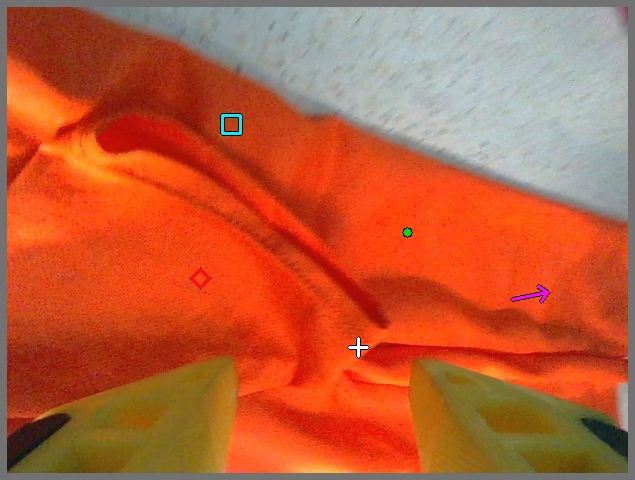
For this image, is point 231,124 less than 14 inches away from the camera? yes
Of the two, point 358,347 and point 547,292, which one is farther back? point 547,292
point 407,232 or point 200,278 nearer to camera point 200,278
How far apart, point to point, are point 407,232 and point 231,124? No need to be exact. 5 inches
